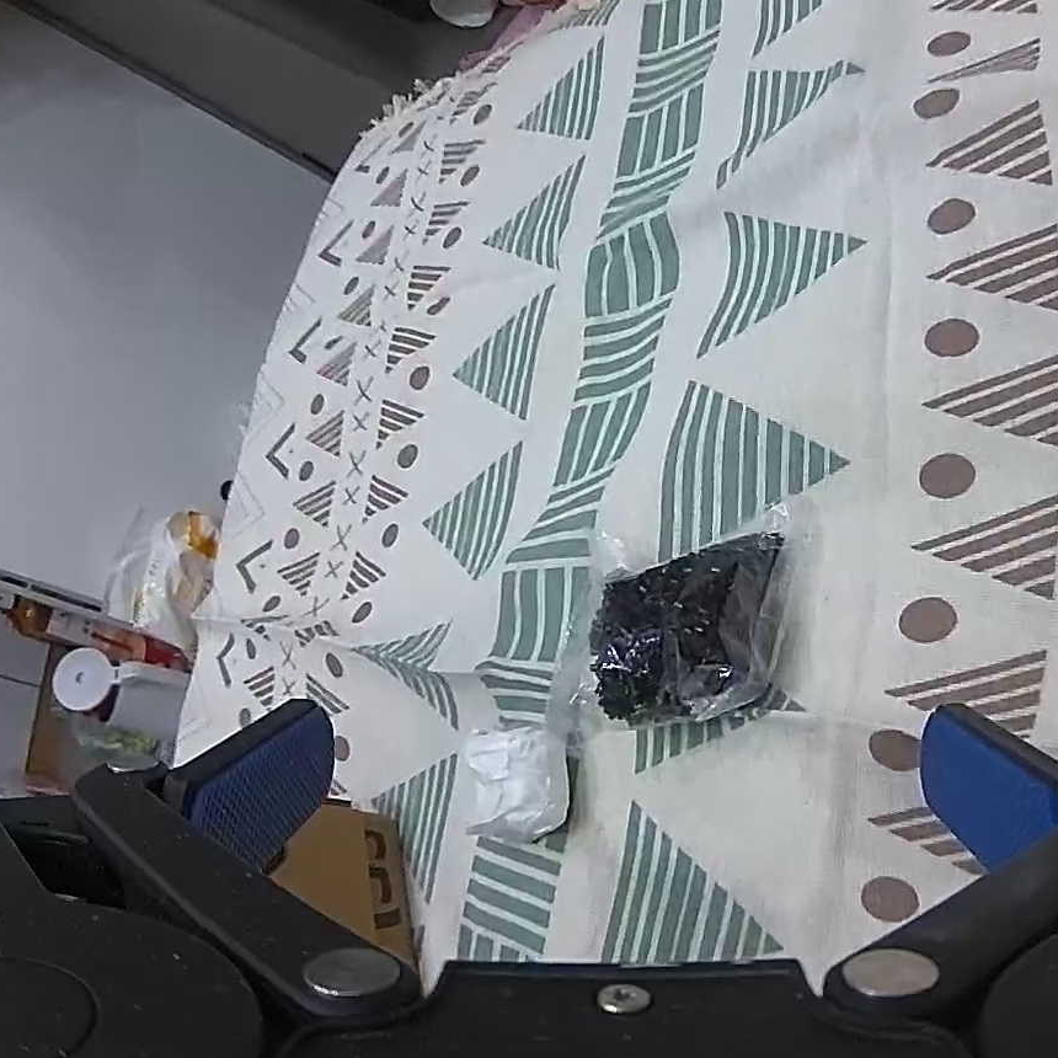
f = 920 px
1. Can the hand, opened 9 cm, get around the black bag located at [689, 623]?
Yep
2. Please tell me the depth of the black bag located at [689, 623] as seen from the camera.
About 271 mm.
